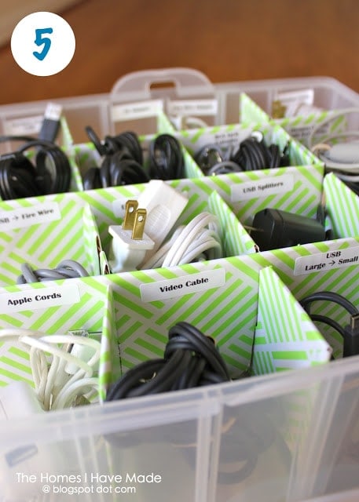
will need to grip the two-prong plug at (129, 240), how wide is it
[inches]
1.0 inches
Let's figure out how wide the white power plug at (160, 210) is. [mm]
25 millimeters
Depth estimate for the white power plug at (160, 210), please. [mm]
449 millimeters
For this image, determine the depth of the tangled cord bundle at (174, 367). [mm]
343 millimeters
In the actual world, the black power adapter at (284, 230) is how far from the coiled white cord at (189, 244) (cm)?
6.2 centimeters
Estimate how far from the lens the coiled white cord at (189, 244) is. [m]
0.419 meters
